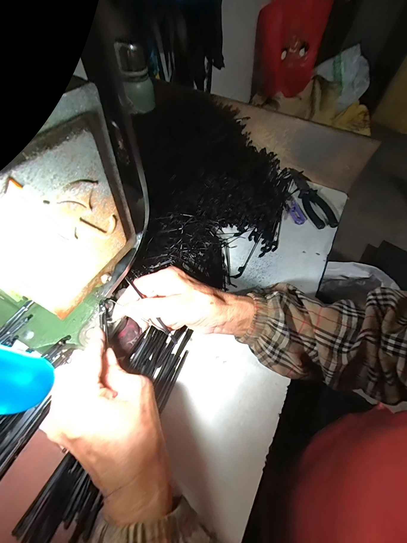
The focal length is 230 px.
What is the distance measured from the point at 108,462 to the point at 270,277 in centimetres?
30.3

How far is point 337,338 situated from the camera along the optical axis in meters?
0.256

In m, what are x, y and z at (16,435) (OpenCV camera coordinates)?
(-0.194, 0.171, 0.244)

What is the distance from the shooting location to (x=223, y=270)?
14.78 inches

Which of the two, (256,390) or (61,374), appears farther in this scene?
(256,390)

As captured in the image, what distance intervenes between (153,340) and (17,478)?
184 millimetres

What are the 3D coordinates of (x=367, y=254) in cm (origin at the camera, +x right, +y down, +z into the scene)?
(104.3, -10.7, 148.7)

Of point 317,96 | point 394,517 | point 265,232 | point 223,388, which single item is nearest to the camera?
point 394,517

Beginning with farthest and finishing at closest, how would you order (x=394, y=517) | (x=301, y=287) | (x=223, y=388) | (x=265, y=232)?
(x=265, y=232) > (x=301, y=287) > (x=223, y=388) > (x=394, y=517)

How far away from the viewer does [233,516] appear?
0.215 m

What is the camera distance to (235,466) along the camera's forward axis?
241 millimetres

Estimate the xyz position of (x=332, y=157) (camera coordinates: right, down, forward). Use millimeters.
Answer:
(279, -247, 506)

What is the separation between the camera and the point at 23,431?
0.247m

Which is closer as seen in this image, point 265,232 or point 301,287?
point 301,287

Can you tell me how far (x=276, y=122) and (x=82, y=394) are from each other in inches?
22.50

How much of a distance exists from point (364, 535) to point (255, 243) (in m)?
0.351

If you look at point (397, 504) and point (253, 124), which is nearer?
point (397, 504)

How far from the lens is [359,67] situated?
1737 millimetres

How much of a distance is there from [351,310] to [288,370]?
0.100m

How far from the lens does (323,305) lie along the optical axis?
0.886ft

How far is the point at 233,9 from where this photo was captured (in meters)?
0.943

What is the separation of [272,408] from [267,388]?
21 millimetres

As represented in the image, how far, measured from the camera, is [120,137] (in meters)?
0.185
